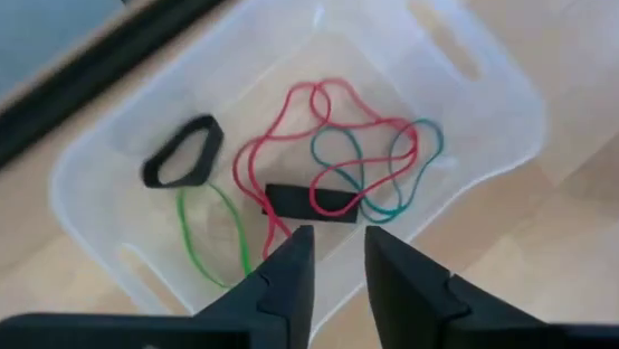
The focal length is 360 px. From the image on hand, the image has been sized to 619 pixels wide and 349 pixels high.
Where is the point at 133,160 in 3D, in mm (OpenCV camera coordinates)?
(-110, -9, 222)

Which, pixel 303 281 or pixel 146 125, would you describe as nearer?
pixel 303 281

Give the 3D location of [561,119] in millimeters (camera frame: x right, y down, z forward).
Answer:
(178, -39, 262)

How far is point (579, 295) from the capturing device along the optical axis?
0.258m

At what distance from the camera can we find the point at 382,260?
85 mm

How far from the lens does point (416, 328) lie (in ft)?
0.223

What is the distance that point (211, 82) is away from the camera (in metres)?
0.228

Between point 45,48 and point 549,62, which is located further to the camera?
point 549,62

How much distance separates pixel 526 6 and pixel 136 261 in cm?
31.6

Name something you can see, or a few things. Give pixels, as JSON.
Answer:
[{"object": "red band", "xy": [318, 125]}, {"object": "green band", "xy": [208, 232]}, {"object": "teal band", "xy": [389, 213]}]

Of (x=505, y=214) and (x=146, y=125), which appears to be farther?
(x=505, y=214)

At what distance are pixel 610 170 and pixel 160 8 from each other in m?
0.325

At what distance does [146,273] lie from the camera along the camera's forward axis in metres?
0.221

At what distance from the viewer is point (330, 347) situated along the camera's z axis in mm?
234

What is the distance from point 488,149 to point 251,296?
23.6 centimetres

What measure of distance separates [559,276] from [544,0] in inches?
7.69

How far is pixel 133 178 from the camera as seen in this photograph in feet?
0.726

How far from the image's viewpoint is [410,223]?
24.4cm
